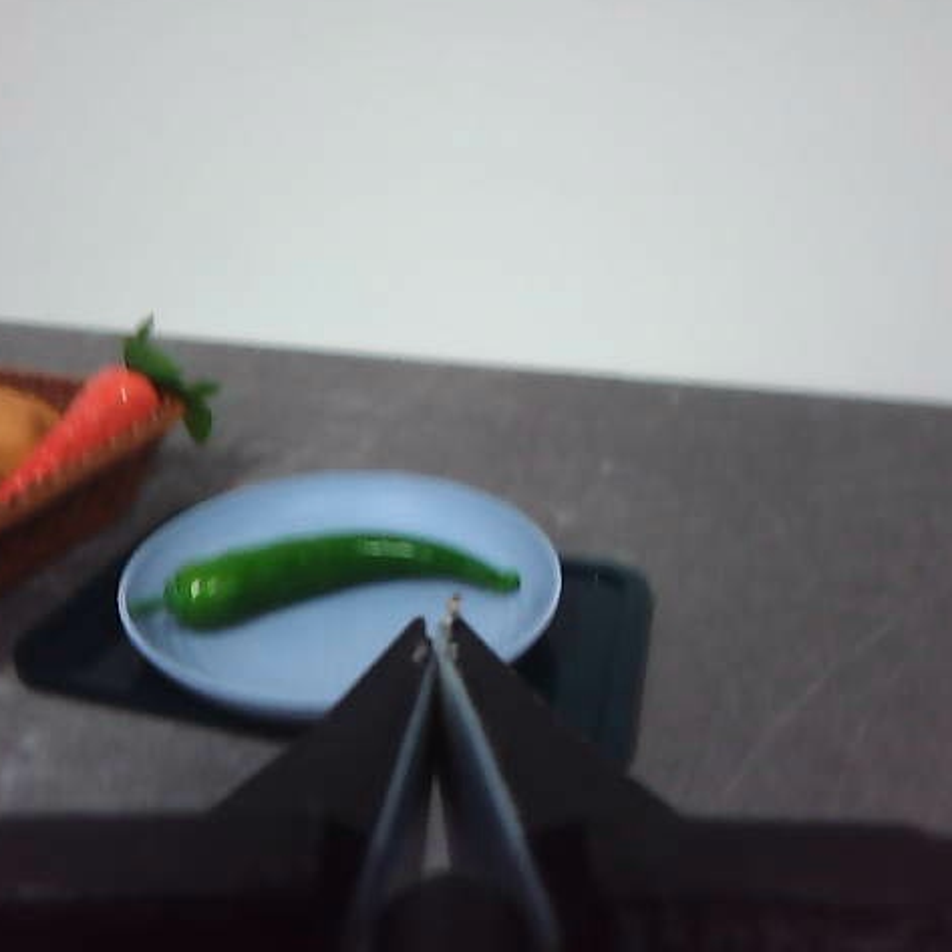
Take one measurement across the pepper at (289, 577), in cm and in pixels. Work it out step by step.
Real span ≈ 14.3 cm
Endpoints: (164, 593), (472, 556)
Span in the image = √((472 − 164)² + (593 − 556)²) = 310 px
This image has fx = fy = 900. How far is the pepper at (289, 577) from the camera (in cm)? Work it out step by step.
Distance = focal length × real span / span in the image = 900 × 14.3 / 310 = 41.5 cm
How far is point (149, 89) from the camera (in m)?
0.764
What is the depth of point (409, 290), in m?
0.785
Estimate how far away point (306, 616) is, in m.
0.424
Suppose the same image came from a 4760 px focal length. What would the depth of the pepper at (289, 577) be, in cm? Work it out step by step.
Distance = focal length × real span / span in the image = 4760 × 14.3 / 310 = 219.6 cm
